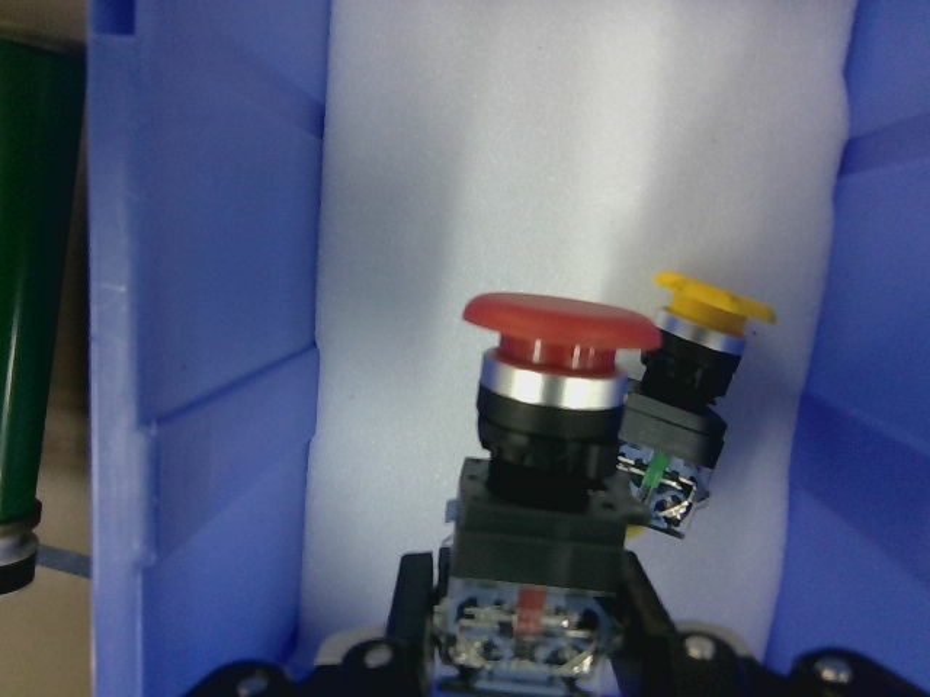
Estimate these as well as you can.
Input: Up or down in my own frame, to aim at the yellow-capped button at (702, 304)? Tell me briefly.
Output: Up, toward the yellow-capped button at (702, 304).
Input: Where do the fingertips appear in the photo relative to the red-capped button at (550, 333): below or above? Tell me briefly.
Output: The fingertips appear below the red-capped button at (550, 333) in the photo.
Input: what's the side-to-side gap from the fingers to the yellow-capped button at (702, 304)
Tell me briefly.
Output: From here, 5.9 cm right.
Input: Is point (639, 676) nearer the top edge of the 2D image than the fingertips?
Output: No.
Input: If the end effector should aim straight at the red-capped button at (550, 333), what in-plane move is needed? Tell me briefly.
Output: 0.4 cm right and 6.4 cm up in the gripper's frame.
